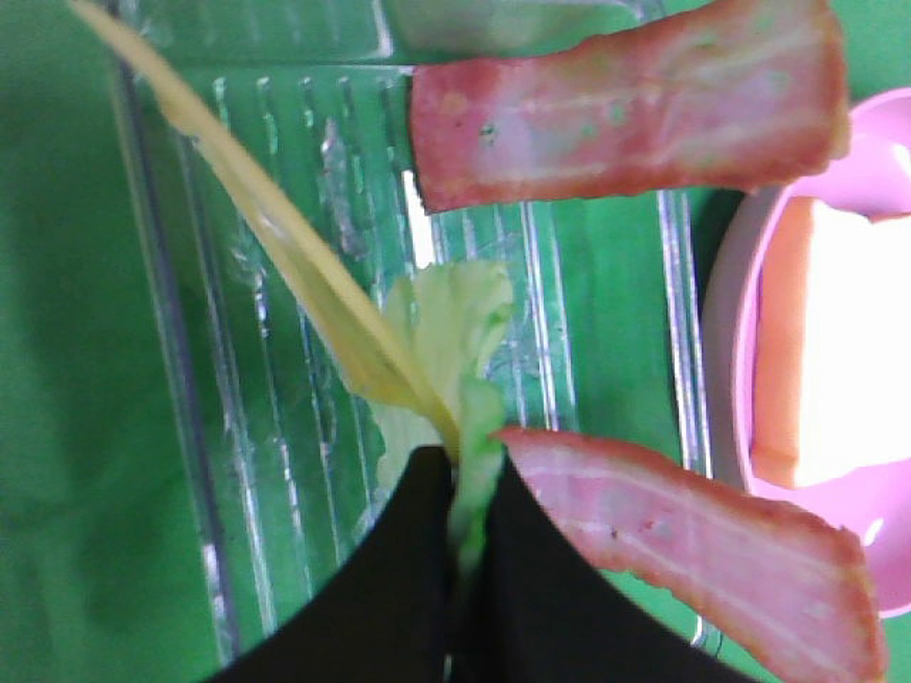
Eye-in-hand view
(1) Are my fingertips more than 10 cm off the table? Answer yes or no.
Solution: no
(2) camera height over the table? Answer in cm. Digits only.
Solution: 18.8
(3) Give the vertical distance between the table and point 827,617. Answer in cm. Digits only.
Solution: 8.2
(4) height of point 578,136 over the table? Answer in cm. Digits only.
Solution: 2.3
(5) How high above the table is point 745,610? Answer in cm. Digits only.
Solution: 6.1
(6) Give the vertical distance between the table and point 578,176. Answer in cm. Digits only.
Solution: 2.1
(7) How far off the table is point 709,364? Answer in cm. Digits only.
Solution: 1.7
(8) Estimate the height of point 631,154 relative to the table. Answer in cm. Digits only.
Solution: 3.9
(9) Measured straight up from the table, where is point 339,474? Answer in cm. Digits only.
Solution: 0.0
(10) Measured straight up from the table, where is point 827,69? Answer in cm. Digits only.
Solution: 8.9
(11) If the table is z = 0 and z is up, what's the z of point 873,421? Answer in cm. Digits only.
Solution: 2.6
